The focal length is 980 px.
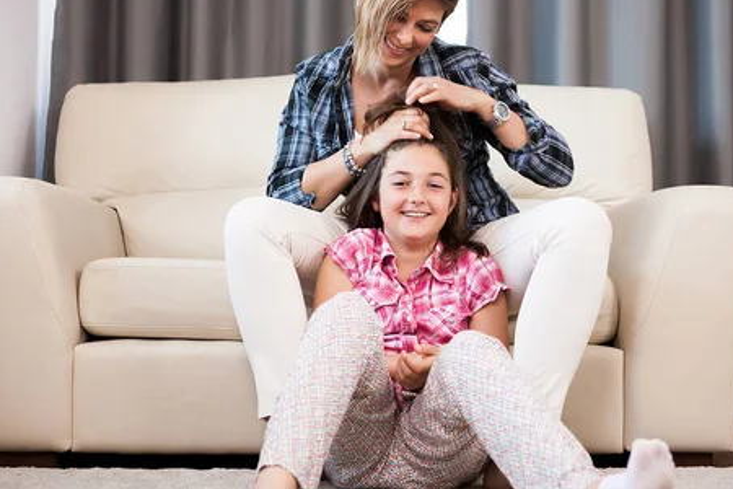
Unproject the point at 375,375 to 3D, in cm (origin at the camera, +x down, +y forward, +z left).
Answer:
(17, 129, -1)

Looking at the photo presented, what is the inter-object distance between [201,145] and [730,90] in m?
1.44

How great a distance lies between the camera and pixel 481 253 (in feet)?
5.11

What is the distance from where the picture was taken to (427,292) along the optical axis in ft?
4.95

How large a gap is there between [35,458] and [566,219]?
1.07 meters

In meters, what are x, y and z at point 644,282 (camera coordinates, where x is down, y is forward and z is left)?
(0.07, 1.78, -0.51)

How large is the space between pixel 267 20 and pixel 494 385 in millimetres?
1827

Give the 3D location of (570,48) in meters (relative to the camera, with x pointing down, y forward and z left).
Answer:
(-0.54, 2.71, -0.57)

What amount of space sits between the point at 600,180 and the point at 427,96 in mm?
895

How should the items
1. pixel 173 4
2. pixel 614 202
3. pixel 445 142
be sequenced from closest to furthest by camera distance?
pixel 445 142 < pixel 614 202 < pixel 173 4

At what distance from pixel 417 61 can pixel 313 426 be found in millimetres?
920

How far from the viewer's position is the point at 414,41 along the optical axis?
169 centimetres

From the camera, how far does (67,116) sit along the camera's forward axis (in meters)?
2.45

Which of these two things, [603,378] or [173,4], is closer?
[603,378]

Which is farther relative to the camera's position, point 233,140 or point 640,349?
point 233,140

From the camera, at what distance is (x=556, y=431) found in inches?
41.8

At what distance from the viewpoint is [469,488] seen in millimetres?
1483

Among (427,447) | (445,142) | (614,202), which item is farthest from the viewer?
(614,202)

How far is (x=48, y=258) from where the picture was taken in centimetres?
179

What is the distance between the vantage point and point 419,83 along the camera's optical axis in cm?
162

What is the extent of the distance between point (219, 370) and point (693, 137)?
1.61 m

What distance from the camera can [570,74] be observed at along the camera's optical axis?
2704 millimetres
